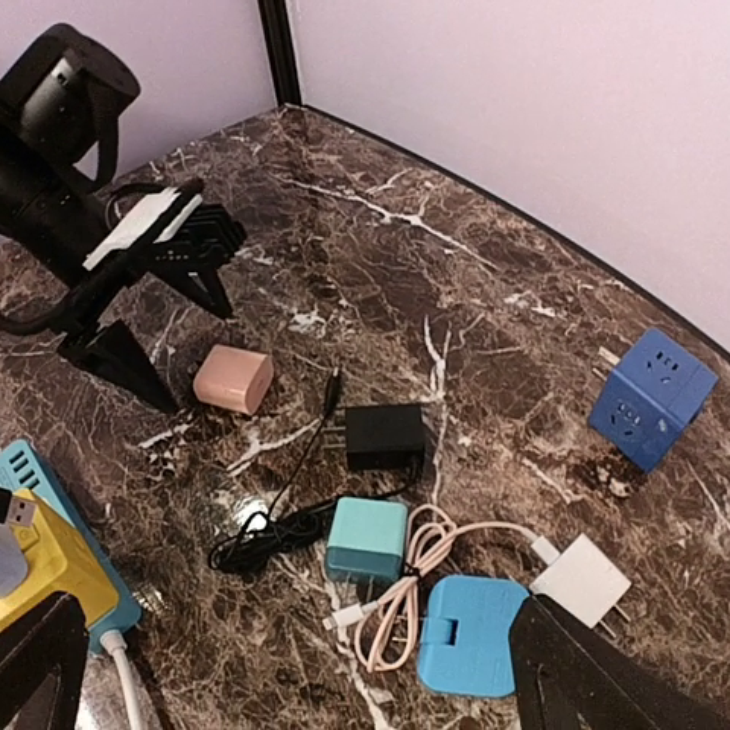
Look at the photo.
If the robot picked up the yellow square plastic block at (61,561), would it need to carry it left or right to reach the plug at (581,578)? -> right
Would the fingertips end up beyond the plug if the gripper moved forward exactly 50mm? -> no
